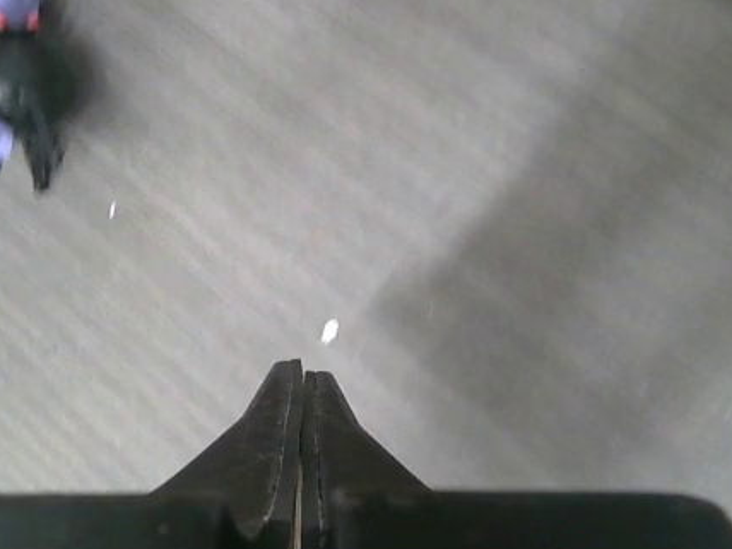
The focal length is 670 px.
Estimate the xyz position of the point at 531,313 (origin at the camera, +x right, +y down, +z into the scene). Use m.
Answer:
(0.041, 0.010, 0.170)

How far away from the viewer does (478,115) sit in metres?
0.17

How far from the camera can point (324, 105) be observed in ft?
0.59

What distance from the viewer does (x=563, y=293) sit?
0.549ft

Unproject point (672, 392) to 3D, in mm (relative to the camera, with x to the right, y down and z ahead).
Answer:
(72, 28, 163)

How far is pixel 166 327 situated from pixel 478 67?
11.8cm

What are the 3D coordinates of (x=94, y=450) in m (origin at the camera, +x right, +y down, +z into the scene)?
(-0.094, 0.061, 0.222)

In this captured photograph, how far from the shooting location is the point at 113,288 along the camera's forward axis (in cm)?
20.9

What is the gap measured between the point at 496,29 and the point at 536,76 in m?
0.01

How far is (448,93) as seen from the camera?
6.63 inches

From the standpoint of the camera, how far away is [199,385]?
20.5 cm

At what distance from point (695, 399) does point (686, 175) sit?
0.05 m

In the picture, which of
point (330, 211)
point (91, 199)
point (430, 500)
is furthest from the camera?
point (91, 199)

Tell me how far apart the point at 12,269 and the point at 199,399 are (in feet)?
0.27

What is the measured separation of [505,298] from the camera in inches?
6.77

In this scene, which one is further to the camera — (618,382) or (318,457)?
(618,382)

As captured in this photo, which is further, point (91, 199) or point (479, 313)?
point (91, 199)

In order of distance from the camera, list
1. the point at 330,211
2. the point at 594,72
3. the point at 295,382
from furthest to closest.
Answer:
the point at 330,211 > the point at 594,72 > the point at 295,382

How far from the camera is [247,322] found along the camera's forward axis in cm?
19.6

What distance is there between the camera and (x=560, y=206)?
0.17m

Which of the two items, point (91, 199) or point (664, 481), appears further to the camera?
point (91, 199)

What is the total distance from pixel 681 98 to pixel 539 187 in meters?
0.04

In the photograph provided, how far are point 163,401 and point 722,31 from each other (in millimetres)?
179
